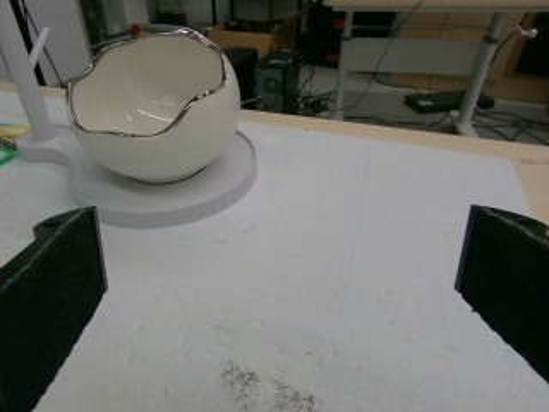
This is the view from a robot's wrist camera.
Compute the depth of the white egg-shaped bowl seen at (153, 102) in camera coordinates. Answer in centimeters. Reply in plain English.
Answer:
Measured from the camera, the white egg-shaped bowl seen at (153, 102) is 31.7 cm away.
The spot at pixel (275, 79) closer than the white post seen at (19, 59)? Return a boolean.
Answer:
false
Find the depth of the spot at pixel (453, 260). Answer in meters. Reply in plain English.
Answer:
Measured from the camera, the spot at pixel (453, 260) is 0.249 m away.
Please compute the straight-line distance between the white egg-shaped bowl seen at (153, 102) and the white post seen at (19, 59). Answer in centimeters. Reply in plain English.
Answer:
From the white egg-shaped bowl seen at (153, 102) to the white post seen at (19, 59) it is 13.0 cm.
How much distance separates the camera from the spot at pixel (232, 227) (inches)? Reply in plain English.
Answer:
From the viewpoint of this photo, the spot at pixel (232, 227) is 10.7 in away.
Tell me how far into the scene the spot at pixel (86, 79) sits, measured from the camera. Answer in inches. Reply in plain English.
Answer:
Looking through the camera, the spot at pixel (86, 79) is about 11.1 in away.
